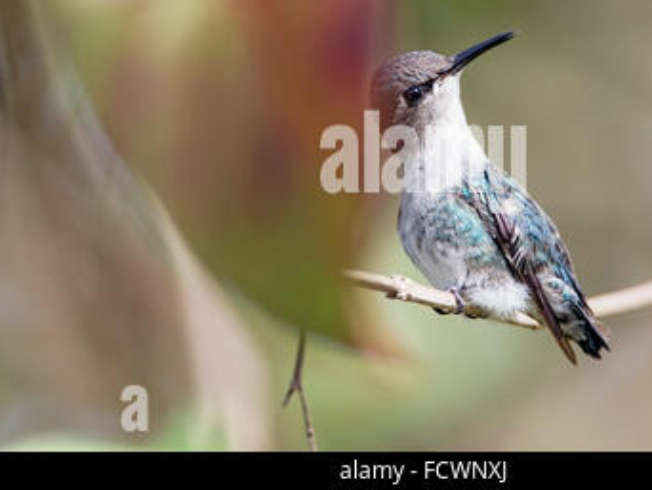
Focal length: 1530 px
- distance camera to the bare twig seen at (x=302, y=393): 206mm
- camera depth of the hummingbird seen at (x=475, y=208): 202mm
